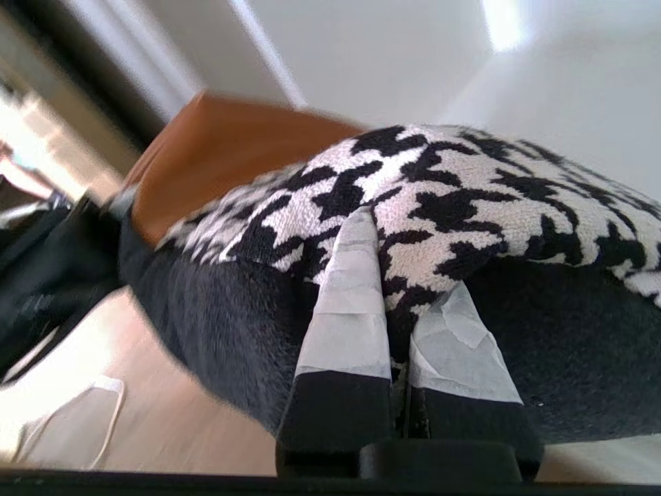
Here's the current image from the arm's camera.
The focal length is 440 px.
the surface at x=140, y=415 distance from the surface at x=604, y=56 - 1.6 metres.
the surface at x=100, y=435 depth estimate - 1.5 metres.
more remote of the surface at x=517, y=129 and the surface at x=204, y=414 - The surface at x=204, y=414.
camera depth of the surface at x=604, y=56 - 0.7 metres.
